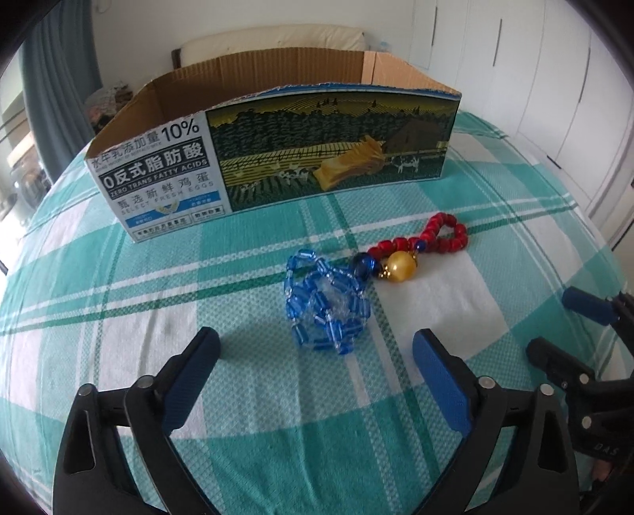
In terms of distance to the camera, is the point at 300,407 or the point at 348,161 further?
the point at 348,161

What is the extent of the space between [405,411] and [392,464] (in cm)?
2.7

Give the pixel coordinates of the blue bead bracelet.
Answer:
(327, 305)

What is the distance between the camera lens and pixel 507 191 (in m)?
0.197

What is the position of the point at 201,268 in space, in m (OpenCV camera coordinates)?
(-0.070, 0.004, 0.140)

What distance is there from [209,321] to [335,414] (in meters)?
0.079

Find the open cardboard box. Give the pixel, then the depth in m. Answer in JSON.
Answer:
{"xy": [277, 159], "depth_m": 0.143}

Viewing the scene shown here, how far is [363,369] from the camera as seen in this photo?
10.5 centimetres

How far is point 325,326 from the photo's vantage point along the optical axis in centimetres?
11.2

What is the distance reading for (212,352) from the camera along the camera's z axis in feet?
0.333

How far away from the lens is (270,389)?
3.93 inches

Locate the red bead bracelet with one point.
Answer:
[440, 238]

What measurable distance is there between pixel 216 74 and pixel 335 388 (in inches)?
13.07

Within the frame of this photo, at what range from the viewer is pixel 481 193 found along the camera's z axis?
18.9 cm

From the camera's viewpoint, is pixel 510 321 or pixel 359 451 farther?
pixel 510 321

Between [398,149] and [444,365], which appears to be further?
[398,149]

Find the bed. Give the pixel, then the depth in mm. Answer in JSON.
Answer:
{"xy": [159, 277], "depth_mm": 135}

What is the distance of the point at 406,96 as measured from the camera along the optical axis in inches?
4.91

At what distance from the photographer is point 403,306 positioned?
125 mm

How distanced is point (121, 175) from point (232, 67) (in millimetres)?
211

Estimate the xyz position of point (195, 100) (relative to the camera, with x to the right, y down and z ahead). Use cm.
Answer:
(-14.9, -20.3, 23.1)
